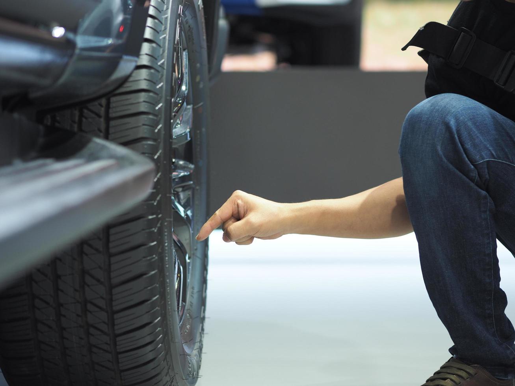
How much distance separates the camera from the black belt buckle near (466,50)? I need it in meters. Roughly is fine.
1.41 meters
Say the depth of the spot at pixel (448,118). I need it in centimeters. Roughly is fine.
136 centimeters
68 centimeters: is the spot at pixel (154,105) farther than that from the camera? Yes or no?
Yes
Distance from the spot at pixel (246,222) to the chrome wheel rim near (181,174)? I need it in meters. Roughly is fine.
0.21 meters
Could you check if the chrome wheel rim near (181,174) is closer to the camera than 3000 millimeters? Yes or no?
Yes
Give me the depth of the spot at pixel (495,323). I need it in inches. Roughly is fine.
53 inches
